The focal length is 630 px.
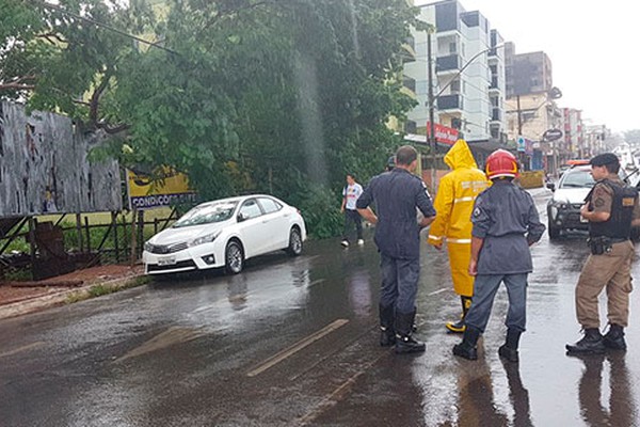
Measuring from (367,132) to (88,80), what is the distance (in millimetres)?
10001

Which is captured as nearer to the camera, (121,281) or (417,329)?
(417,329)

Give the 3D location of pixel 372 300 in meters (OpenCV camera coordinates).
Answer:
(0.72, 1.19, 8.60)

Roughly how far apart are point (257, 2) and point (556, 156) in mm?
70808

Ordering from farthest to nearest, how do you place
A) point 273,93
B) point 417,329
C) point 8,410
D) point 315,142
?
point 315,142 → point 273,93 → point 417,329 → point 8,410

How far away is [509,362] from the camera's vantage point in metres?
5.51

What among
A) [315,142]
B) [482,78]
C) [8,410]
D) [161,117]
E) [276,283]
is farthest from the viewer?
[482,78]

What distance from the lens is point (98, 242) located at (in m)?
18.1

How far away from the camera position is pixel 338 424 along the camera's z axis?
14.2 ft

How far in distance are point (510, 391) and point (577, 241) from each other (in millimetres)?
10282

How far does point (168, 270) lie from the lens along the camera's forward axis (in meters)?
11.8

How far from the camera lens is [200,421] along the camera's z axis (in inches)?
179

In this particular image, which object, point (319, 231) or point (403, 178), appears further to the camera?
point (319, 231)

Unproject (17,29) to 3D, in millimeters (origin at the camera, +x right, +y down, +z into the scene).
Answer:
(-5766, -3508, 12000)

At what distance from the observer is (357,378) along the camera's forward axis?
208 inches

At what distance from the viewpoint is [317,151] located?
2052 centimetres

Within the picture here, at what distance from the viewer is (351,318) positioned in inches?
298

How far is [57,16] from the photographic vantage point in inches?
518

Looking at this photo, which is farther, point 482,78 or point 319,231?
point 482,78

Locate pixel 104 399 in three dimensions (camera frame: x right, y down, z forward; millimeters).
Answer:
(-1772, 1527, 5164)

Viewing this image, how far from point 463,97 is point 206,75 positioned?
4085cm

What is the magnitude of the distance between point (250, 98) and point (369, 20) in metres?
4.64

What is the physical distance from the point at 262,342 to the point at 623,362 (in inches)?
137
